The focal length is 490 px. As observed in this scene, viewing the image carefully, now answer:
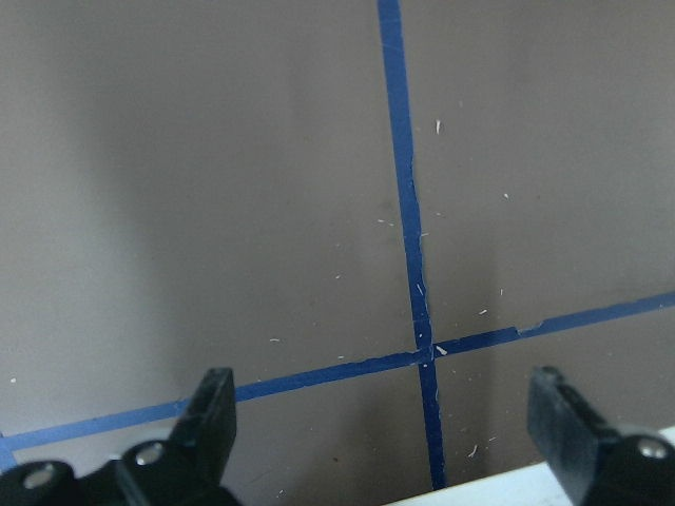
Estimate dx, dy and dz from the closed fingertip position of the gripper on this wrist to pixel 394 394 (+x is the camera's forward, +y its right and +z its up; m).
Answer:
(0.128, 0.017, -0.045)

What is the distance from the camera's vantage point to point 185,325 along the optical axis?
0.255 meters

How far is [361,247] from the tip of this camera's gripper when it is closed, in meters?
0.102

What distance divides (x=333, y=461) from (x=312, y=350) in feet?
0.259

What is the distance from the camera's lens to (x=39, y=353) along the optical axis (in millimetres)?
250

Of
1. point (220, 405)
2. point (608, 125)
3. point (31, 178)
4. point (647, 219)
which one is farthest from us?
point (647, 219)

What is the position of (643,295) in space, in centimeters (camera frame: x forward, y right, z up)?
(28.6, 17.3, -2.5)

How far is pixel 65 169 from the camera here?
0.221 metres

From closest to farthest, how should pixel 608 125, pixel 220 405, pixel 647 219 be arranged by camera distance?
pixel 220 405 < pixel 608 125 < pixel 647 219

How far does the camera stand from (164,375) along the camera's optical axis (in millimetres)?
263

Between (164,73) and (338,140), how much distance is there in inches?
3.19

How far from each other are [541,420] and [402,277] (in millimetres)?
135

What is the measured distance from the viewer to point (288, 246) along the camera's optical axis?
247 mm

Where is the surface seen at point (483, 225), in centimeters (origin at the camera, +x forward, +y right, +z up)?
(25.7, 7.2, 1.4)

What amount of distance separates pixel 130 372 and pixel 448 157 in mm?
199

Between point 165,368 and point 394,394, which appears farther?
point 394,394

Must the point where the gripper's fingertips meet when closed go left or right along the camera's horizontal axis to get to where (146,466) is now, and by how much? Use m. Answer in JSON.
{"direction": "left", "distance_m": 0.050}

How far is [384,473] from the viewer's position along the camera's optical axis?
12.10 inches

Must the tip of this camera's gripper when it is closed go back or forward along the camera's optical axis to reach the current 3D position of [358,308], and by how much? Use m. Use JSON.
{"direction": "forward", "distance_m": 0.105}

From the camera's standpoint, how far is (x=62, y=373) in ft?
0.838

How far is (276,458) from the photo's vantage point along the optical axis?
0.958 feet

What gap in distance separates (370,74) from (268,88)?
4.6cm

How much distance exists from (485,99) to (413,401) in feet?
0.565

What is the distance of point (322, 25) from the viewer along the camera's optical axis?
21.3 cm

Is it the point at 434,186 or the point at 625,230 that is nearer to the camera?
the point at 434,186

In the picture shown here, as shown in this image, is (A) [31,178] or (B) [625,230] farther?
(B) [625,230]

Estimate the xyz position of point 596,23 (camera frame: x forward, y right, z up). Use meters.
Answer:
(0.228, 0.117, 0.106)
